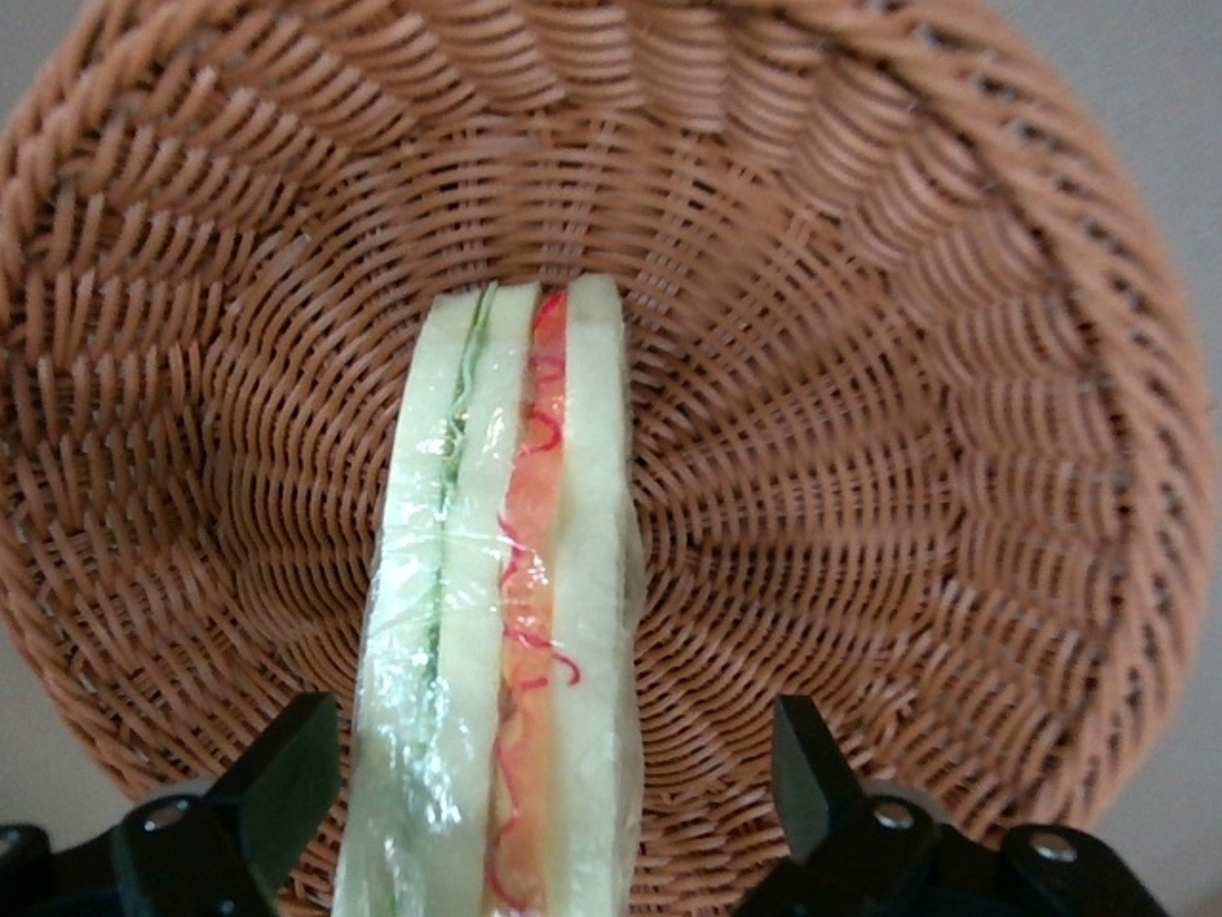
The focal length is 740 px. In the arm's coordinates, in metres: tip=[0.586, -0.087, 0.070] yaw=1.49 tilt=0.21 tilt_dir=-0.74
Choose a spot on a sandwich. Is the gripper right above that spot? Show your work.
Sandwich: at (506, 631)
Going straight down, the gripper lands at: (561, 705)
Offset right in the picture ~ -0.006 m
Offset up in the picture ~ 0.029 m
Picture right, in the arm's axes = (cos(yaw), sin(yaw)) = (cos(1.49), sin(1.49)) = (0.081, 0.997)
Picture up, in the arm's axes = (-sin(yaw), cos(yaw)) = (-0.997, 0.081)
Move = offset right * picture right + offset up * picture up = -0.006 * (0.081, 0.997) + 0.029 * (-0.997, 0.081) = (-0.029, -0.004) m
Target = tip + move = (0.586, -0.087) + (-0.029, -0.004) = (0.557, -0.091) m
Distance to move = sqrt((-0.029)**2 + (-0.004)**2) = 0.029 m
Lined up (within 0.02 m)? 0.029 >= 0.02, so no
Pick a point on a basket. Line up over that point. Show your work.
Basket: at (917, 383)
Going straight down, the gripper lands at: (561, 705)
Offset right in the picture ~ 0.082 m
Offset up in the picture ~ 0.061 m
Picture right, in the arm's axes = (cos(yaw), sin(yaw)) = (cos(1.49), sin(1.49)) = (0.081, 0.997)
Picture up, in the arm's axes = (-sin(yaw), cos(yaw)) = (-0.997, 0.081)
Move = offset right * picture right + offset up * picture up = 0.082 * (0.081, 0.997) + 0.061 * (-0.997, 0.081) = (-0.054, 0.087) m
Target = tip + move = (0.586, -0.087) + (-0.054, 0.087) = (0.532, 0.000) m
Distance to move = sqrt((-0.054)**2 + 0.087**2) = 0.102 m
Lined up before moving (within 0.02 m)? 0.102 >= 0.02, so no
